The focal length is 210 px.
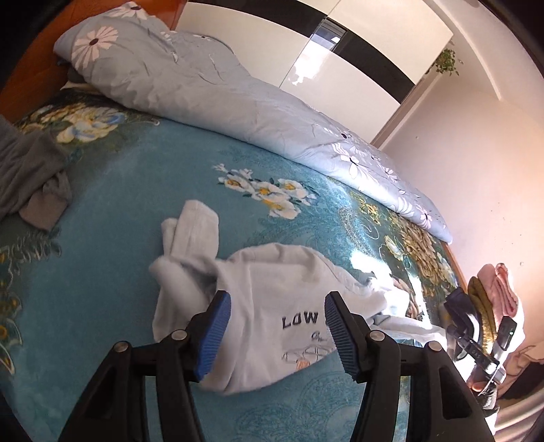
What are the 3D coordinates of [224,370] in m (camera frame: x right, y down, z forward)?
(-0.040, 0.104, 0.140)

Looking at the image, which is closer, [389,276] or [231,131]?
[389,276]

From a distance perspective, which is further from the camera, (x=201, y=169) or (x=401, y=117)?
(x=401, y=117)

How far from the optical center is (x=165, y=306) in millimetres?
167

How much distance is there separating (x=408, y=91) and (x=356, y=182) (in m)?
1.721

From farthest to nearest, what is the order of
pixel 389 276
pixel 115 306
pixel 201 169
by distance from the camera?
pixel 389 276
pixel 201 169
pixel 115 306

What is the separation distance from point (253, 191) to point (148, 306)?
10.99 inches

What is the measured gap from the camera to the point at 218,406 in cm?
14.7

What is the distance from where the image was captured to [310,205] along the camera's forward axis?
44.4 centimetres

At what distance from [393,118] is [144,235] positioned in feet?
13.055

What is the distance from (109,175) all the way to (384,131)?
394.2 centimetres

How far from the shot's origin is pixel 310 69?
4.099 ft

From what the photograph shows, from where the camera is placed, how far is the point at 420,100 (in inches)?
88.83

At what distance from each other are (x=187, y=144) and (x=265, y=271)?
346 mm

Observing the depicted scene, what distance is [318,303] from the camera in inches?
8.36

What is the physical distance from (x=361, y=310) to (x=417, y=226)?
0.783m

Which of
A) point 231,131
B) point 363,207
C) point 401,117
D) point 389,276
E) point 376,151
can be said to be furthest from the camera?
point 401,117

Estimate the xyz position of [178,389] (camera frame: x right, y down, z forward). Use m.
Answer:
(-0.030, 0.046, 0.047)

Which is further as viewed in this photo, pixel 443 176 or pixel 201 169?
pixel 443 176

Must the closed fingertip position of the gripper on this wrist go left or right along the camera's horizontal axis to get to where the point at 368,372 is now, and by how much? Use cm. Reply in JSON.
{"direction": "right", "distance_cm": 3.4}

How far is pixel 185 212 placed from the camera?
230 millimetres

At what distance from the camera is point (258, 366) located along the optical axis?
159 millimetres

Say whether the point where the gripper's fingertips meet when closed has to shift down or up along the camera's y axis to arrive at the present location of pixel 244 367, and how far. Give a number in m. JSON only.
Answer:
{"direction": "down", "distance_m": 0.072}

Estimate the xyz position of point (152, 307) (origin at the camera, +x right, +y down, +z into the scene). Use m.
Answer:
(-0.127, 0.070, 0.180)

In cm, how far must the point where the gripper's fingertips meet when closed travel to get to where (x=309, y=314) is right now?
9.1

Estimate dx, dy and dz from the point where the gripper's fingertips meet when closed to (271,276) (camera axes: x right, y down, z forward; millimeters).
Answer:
(-4, 2, 77)

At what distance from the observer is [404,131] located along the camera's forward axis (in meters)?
2.626
